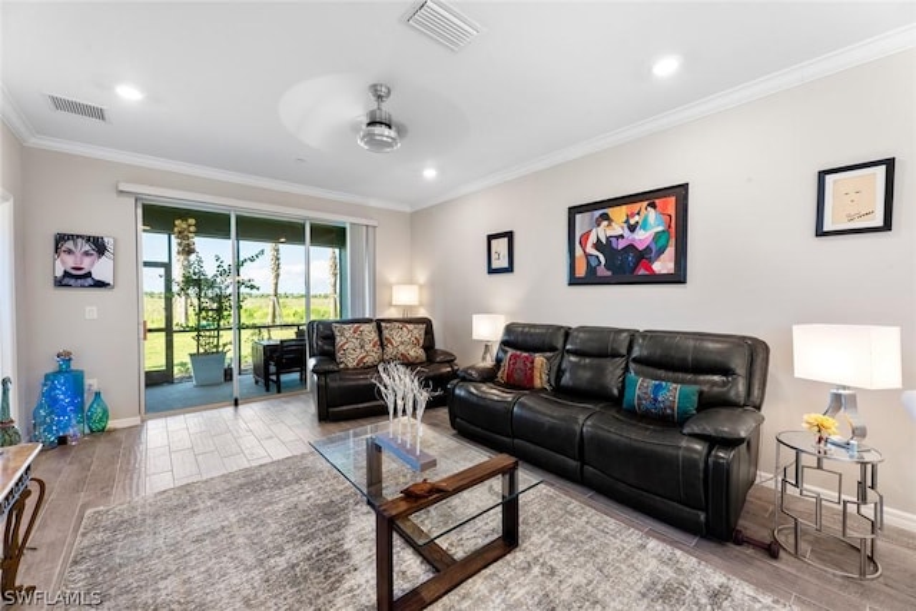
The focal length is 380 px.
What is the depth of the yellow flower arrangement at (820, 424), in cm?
189.0
